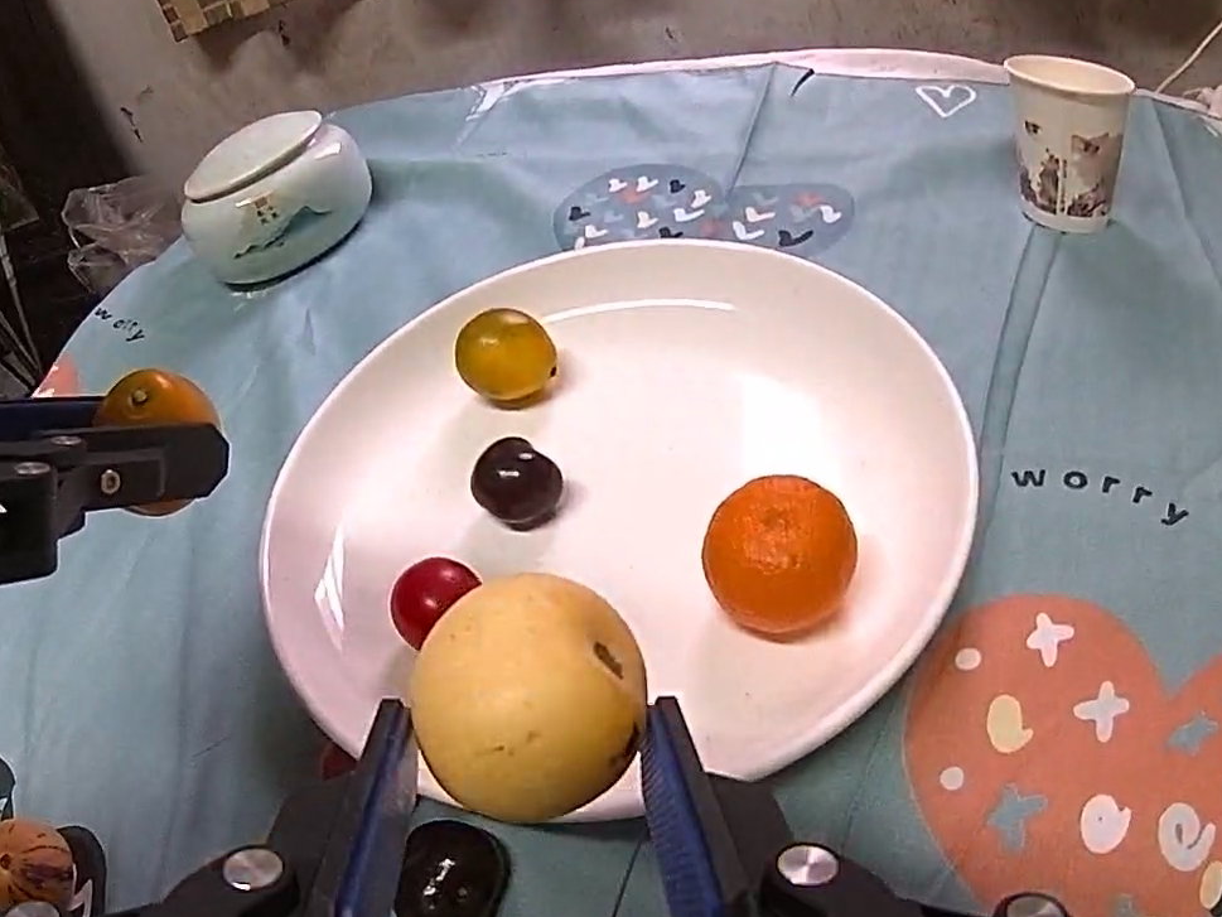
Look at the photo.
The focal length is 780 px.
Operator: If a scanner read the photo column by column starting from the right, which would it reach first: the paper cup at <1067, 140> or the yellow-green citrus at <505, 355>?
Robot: The paper cup.
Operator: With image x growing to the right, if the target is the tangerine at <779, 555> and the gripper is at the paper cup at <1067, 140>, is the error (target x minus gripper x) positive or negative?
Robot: Negative.
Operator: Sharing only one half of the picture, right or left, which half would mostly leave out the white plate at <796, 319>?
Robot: Left.
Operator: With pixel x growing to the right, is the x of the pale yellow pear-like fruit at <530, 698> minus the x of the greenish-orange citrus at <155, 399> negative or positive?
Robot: Positive.
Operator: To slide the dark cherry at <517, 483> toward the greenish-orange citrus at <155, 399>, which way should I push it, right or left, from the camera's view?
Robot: Left.
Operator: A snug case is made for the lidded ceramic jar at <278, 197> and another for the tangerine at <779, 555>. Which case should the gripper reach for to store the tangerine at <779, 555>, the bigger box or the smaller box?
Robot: The smaller box.
